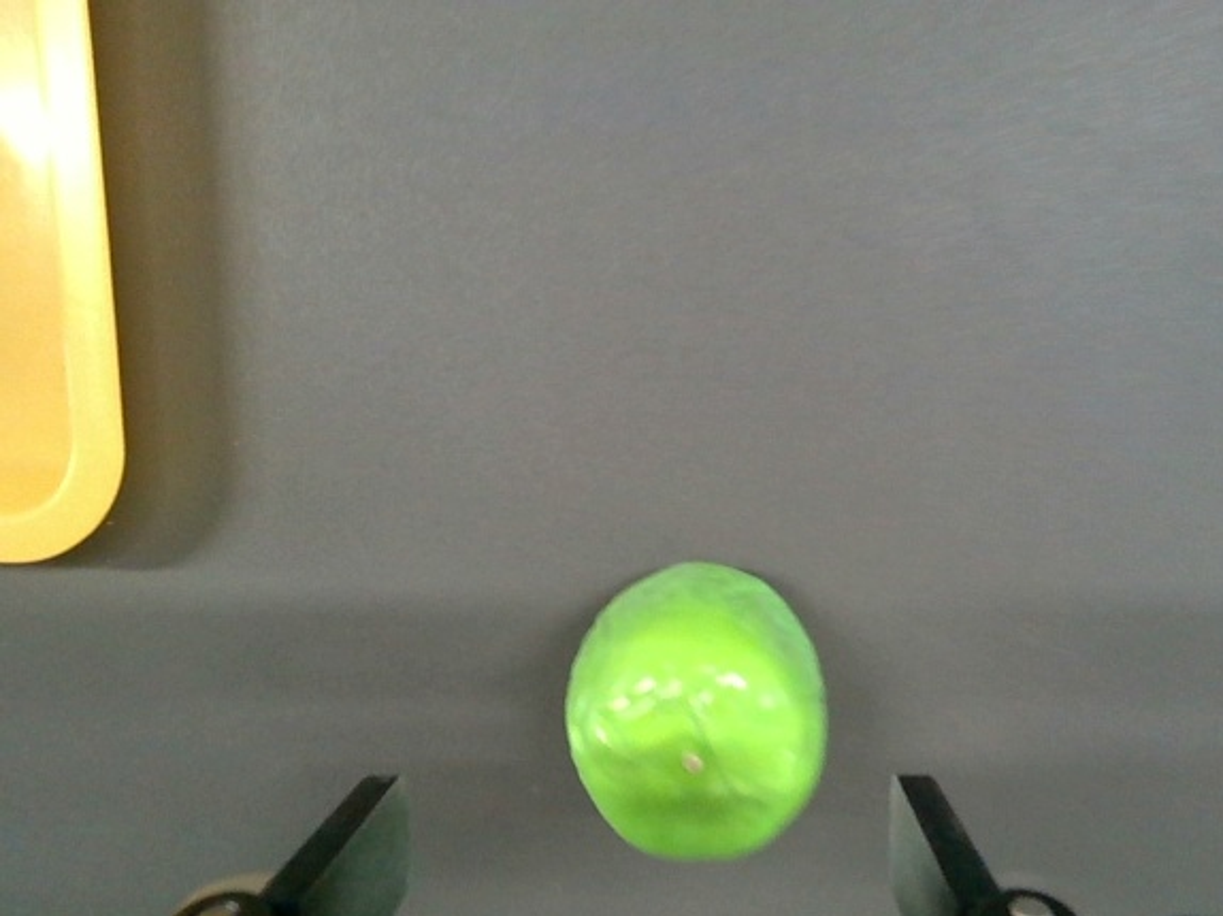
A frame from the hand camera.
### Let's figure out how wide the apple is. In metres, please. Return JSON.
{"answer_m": 0.070}

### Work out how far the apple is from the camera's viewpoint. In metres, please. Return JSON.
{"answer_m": 0.205}

